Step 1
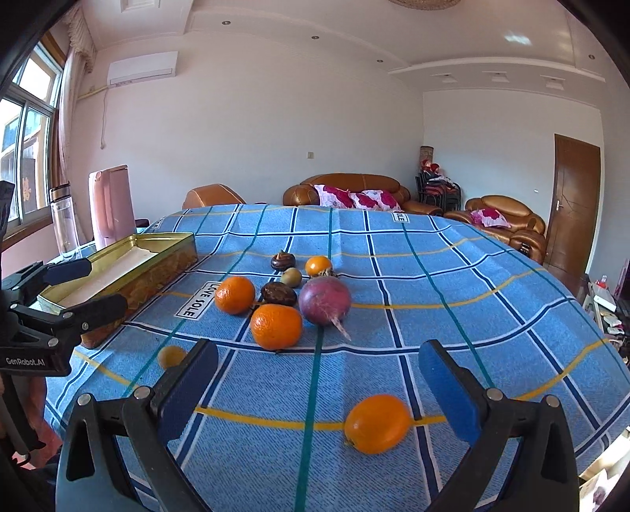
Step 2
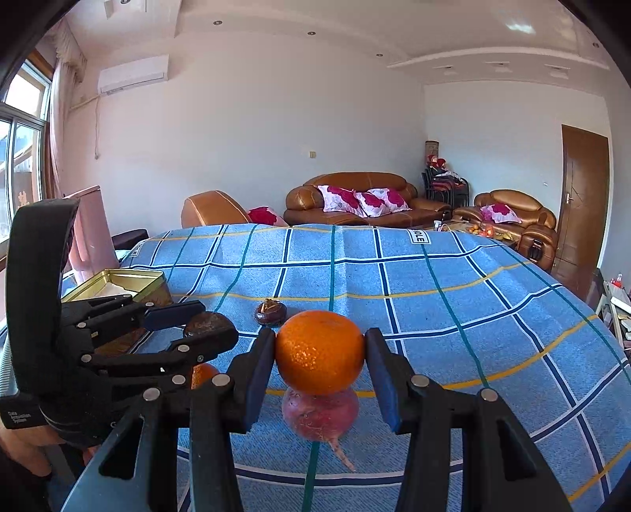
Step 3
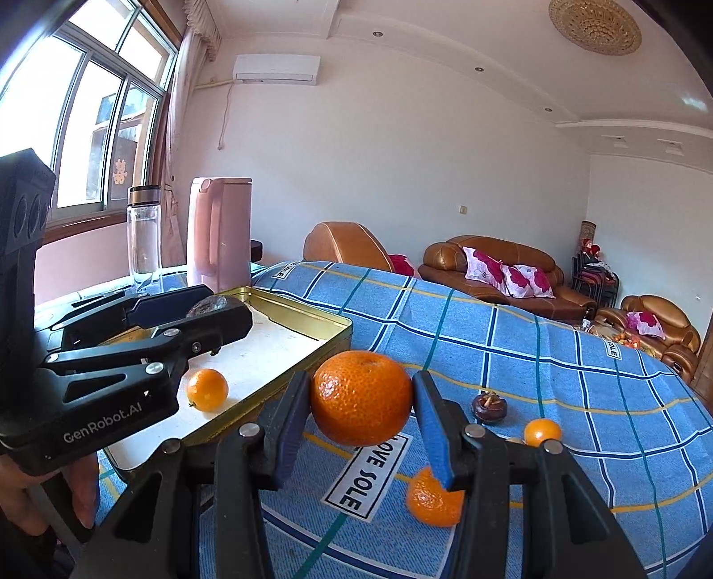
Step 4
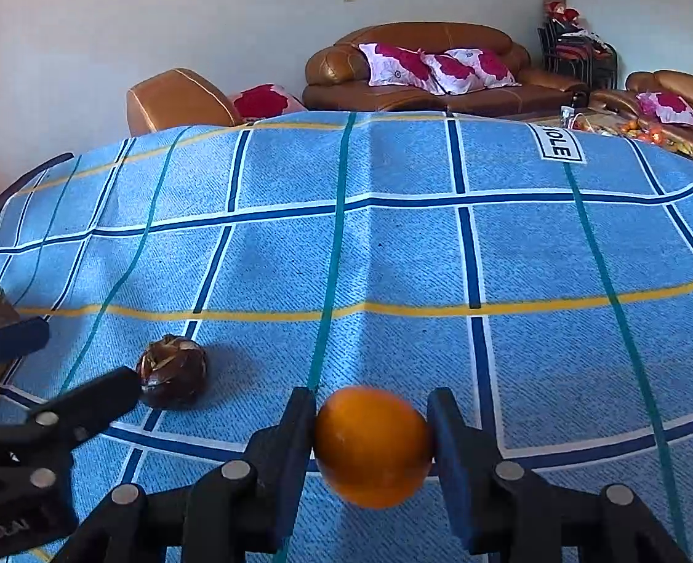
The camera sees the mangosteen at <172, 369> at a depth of 15.5 cm.
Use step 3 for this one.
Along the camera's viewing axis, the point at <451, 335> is 37.4 cm out.
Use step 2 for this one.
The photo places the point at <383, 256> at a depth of 38.2 cm.
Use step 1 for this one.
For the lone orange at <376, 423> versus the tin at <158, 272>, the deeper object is the tin.
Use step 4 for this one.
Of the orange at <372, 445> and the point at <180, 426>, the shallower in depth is the orange at <372, 445>.
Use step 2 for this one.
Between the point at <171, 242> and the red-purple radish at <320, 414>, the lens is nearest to the red-purple radish at <320, 414>.
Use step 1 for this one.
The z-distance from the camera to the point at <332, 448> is 12.1 cm.
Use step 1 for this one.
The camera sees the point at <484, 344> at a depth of 19.7 cm.
